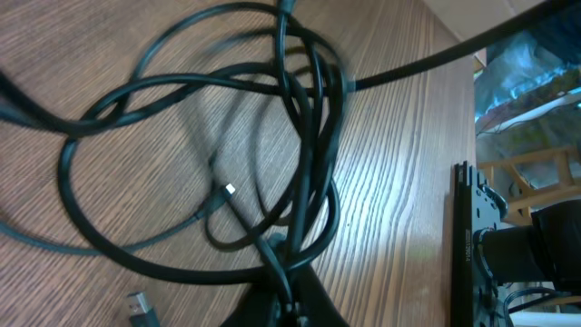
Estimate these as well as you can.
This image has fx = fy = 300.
> What's the depth of pixel (182, 108) in this frame?
Approx. 25.3 centimeters.
> Can you see whether pixel (268, 206) or pixel (36, 206) is farther from the camera?
Pixel (268, 206).
> distance camera pixel (471, 201)
Approx. 40.4 centimeters.
> Find the depth of pixel (478, 283).
Approx. 34.2 centimeters.
> How far off is pixel (73, 71) from whoever took this picture?
Approx. 21.7 centimeters.
> Estimate the true distance between pixel (36, 206) and pixel (478, 283).
Approx. 42.6 centimeters.
> Pixel (268, 206) is how far from pixel (182, 108)?
Approx. 11.3 centimeters.
